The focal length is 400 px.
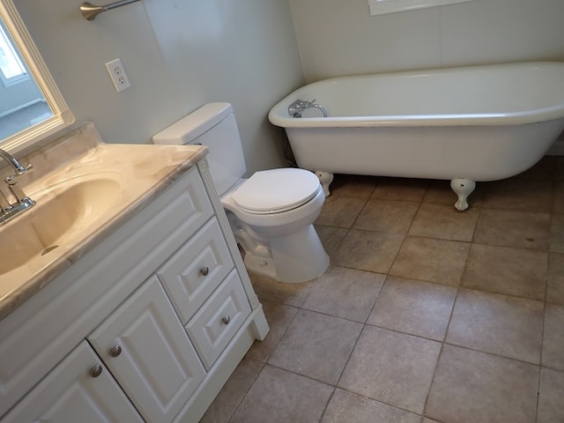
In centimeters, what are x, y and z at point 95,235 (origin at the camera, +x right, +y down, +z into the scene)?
(-44, 6, 95)

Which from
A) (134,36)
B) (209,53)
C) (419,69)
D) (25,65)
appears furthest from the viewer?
(419,69)

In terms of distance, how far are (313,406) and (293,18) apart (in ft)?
7.58

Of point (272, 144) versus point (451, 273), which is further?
point (272, 144)

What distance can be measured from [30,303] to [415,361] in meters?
1.23

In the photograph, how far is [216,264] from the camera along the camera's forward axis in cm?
139

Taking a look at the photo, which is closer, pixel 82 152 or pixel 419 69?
pixel 82 152

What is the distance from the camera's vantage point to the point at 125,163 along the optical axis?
1.30 meters

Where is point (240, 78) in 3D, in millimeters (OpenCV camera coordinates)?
(-231, -731, 2207)

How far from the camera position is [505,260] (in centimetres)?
177

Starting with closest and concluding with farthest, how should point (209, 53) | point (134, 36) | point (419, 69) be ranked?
point (134, 36) < point (209, 53) < point (419, 69)

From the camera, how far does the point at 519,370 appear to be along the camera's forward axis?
1342mm

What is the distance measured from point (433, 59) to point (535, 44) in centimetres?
52

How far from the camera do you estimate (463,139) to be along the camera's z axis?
1.89 m

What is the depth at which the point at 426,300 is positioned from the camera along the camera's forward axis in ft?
5.52

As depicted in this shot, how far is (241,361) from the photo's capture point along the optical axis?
1.62 m

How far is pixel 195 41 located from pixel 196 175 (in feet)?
3.13

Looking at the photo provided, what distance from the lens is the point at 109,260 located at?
1018 millimetres

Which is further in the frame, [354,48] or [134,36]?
[354,48]

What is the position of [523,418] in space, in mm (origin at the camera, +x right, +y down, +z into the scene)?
(734, 627, 1215)

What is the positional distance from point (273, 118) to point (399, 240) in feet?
3.22

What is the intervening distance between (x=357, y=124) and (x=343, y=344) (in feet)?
3.55

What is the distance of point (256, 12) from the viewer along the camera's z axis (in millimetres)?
2297
